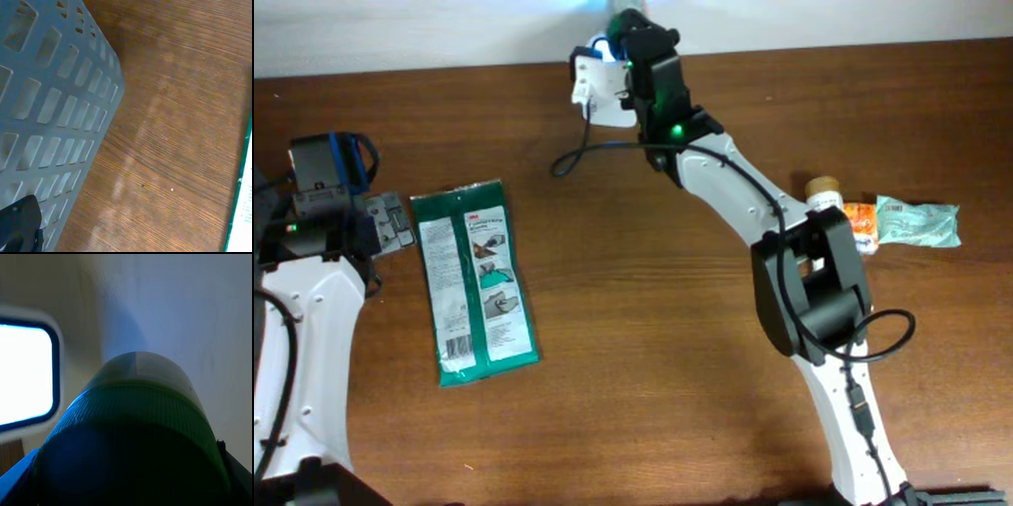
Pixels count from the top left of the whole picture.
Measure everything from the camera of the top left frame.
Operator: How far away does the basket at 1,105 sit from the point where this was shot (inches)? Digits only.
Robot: 5.5
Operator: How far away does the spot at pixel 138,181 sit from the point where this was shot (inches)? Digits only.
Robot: 11.3
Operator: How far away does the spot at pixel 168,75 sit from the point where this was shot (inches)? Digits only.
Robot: 11.5
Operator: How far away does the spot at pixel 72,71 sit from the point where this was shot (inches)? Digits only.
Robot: 7.2
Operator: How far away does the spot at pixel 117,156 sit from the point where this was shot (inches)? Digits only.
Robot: 11.9
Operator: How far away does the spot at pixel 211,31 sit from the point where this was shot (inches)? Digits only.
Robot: 11.0
